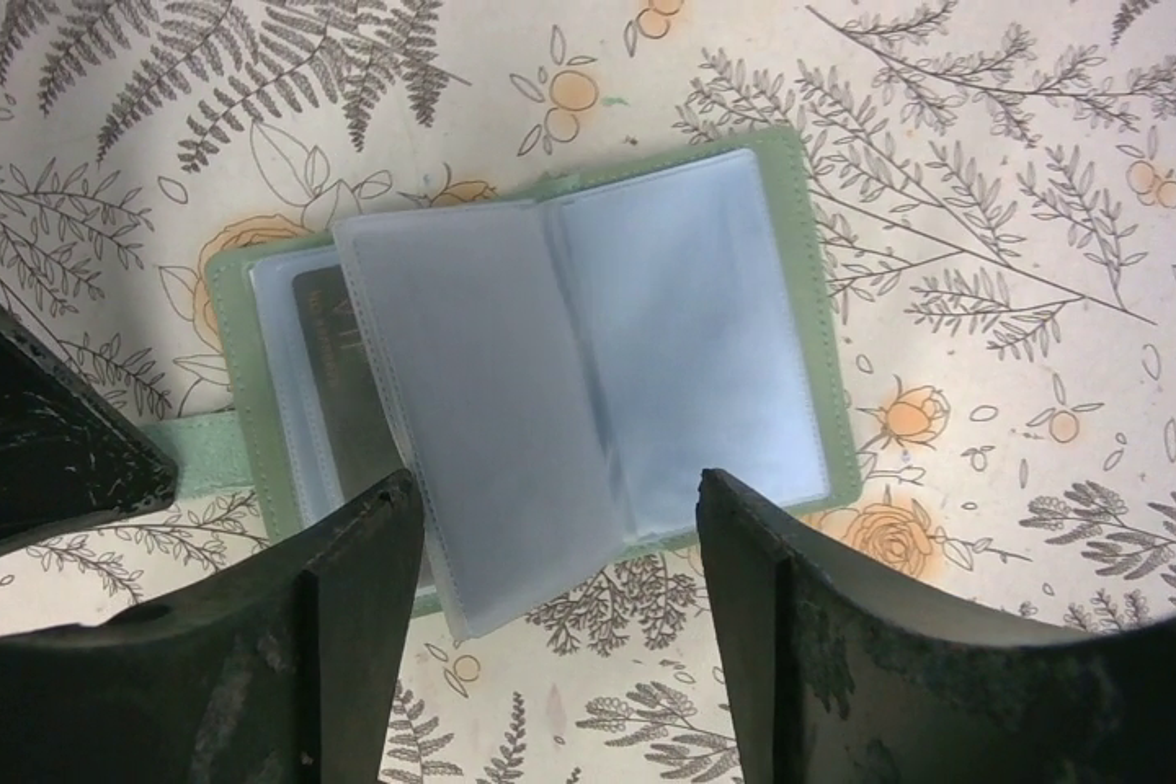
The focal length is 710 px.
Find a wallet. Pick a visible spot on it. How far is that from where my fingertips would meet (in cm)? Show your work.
Where the fingertips would meet: at (559, 487), depth: about 14.9 cm
Wallet: at (559, 343), depth: about 17.8 cm
Forward = object depth - fingertip depth = 17.8 - 14.9 = 2.9 cm
Right of the fingertips: about 0.0 cm
Down from the fingertips: about -3.2 cm
Straight-line distance = sqrt(forward^2 + right^2 + down^2) = sqrt(2.9^2 + 0.0^2 + (-3.2)^2) = 4.3 cm
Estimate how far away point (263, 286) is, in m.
0.181
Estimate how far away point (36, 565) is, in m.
0.186
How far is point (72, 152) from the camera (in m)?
0.183
